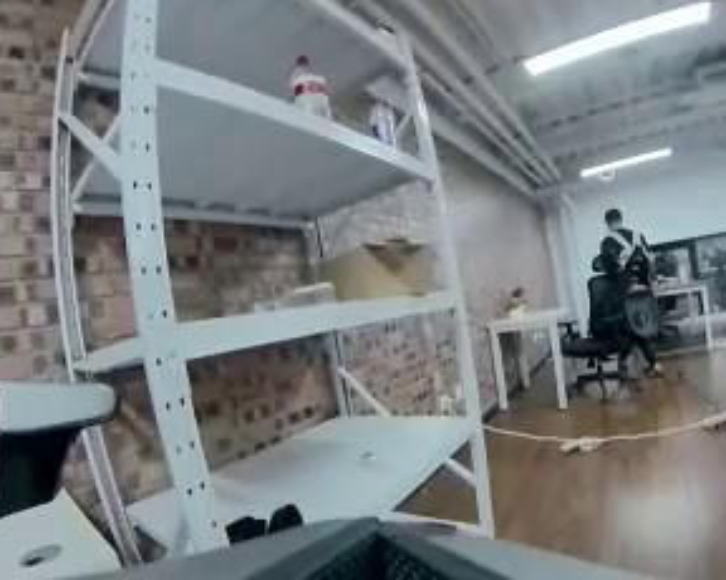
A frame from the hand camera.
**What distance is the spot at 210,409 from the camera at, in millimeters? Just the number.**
1120

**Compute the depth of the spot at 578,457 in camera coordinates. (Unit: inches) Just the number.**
68.1

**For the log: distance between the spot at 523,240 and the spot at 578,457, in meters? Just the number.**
3.002

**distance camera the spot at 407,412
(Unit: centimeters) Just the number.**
190.3

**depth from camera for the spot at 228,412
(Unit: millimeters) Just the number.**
1166

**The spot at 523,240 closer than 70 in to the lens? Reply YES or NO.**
NO

